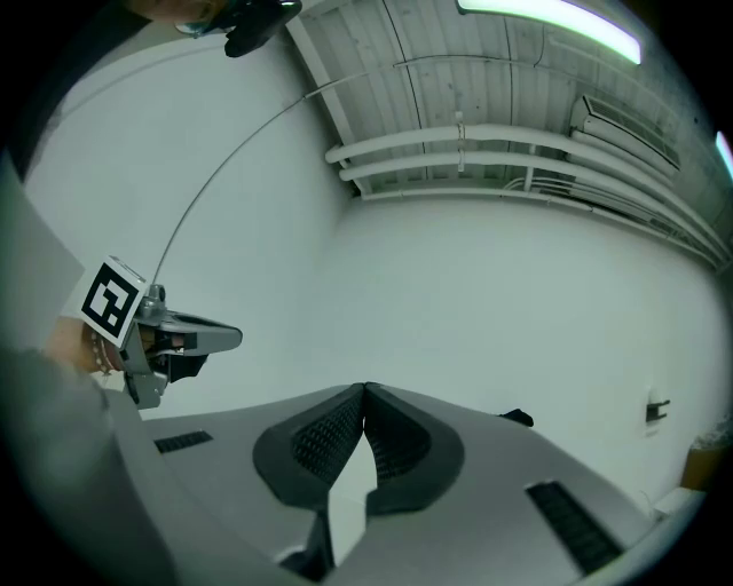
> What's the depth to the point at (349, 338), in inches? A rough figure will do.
approx. 35 in
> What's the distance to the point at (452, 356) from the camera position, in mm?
approx. 708 mm
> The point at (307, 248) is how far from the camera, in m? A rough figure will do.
approx. 1.12 m
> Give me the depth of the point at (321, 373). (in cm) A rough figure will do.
approx. 84 cm
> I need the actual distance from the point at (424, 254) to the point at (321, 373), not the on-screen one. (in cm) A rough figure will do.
approx. 91 cm
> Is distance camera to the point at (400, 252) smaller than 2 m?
yep
